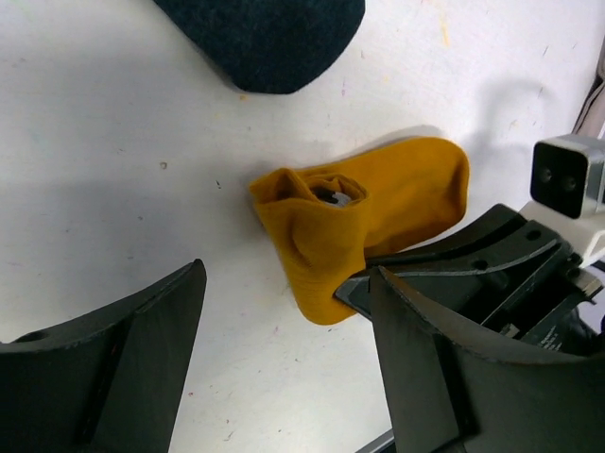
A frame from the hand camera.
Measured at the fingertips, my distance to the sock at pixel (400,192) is eleven centimetres.
